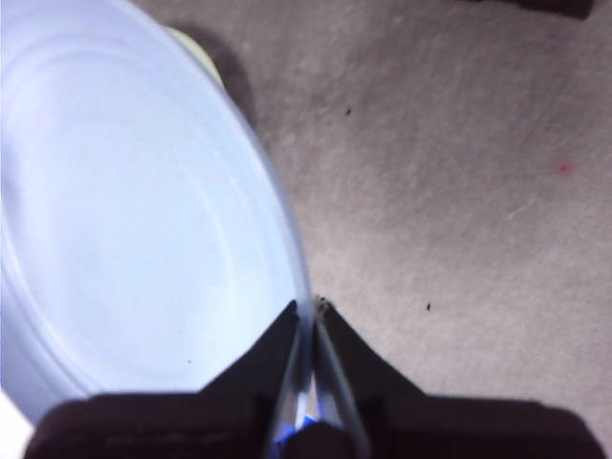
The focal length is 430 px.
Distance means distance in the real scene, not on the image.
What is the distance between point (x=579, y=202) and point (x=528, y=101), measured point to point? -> around 0.076 meters
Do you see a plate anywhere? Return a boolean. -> true
